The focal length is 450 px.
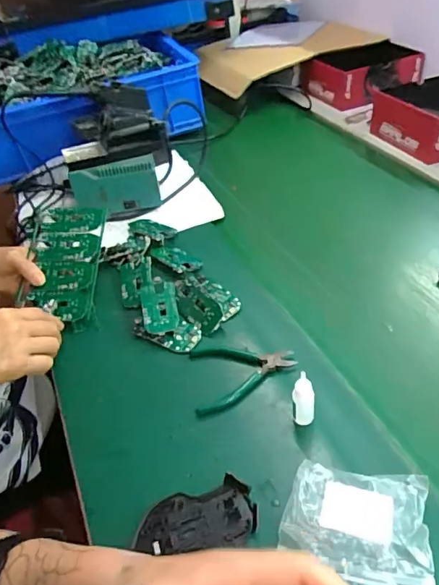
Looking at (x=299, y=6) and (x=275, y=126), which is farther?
(x=299, y=6)

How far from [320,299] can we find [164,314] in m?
0.225

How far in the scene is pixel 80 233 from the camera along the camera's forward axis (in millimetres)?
693

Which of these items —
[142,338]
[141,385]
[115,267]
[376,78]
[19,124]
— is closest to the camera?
[141,385]

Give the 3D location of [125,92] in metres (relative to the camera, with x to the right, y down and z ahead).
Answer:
(-0.173, -0.372, 0.854)

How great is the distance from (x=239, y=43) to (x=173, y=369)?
1.091 meters

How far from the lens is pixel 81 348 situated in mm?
608

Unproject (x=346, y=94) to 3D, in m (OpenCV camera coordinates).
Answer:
(0.307, -0.478, 1.071)

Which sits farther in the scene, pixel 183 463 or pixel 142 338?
pixel 142 338

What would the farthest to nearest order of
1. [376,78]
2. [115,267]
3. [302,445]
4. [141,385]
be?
[376,78] > [115,267] > [141,385] > [302,445]

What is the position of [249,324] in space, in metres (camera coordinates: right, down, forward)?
(0.042, 0.044, 0.608)

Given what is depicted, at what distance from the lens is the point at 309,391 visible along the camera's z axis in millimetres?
436

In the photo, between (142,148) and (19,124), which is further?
(19,124)

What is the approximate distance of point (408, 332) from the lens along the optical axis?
1.848 feet

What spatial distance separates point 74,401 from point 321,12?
1398 millimetres

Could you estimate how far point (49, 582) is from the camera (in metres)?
0.298

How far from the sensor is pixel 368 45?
1.141m

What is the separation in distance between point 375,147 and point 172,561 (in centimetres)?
90.5

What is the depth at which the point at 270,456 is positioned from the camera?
1.467 feet

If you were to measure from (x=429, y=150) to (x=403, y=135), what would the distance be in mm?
69

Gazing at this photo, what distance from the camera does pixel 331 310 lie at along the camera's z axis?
619 mm

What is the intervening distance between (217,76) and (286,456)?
39.84 inches

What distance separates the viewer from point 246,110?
3.688 ft
